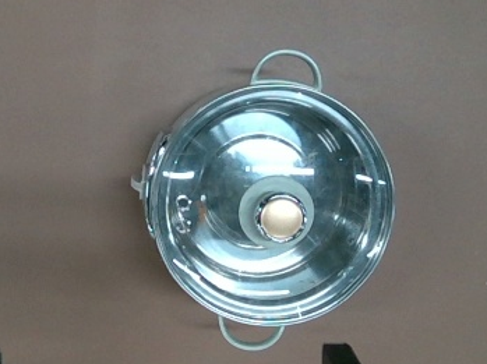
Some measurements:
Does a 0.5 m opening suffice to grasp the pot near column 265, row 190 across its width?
Yes
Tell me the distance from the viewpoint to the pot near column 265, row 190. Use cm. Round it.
50 cm
